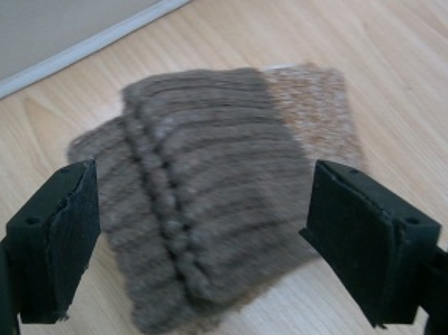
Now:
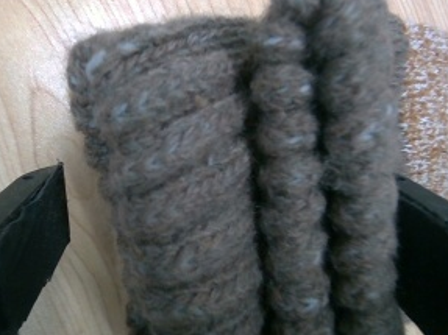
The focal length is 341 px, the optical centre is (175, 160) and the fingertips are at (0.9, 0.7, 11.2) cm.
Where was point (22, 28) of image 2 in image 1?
[65, 134]
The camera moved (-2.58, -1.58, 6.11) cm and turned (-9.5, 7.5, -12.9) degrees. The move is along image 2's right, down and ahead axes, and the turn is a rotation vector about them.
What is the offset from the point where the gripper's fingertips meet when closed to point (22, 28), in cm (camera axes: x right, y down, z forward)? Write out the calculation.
Same point in image 1: (65, 134)
Lens distortion: small
Without the rotation = (65, 134) rotated by (9.5, -7.5, 12.9) degrees = (25, 42)
Disparity in y = 42 - 28 = 14 px
Pixels from centre = 42 - 160 = -118 px
Depth = (focal length * move down - pixels from centre * move ahead) / disparity = (341 * (-1.58) - (-118) * 6.11) / 14 = (-538.78 - (-720.98)) / 14 = 182.2 / 14 = 13.0 cm
Right of the camera = (x - centre x) * depth / focal length = (22 - 175) * 13.0 / 341 = -5.8 cm
Down from the camera = (y - centre y) * depth / focal length = (28 - 160) * 13.0 / 341 = -5.0 cm
From the fingertips = (right, down, depth) - fingertips = (-5.8, -5.0, 13.0) - (0.9, 0.7, 11.2) = (-6.7, -5.7, 1.8) cm
Is that point where the fingertips would close? no
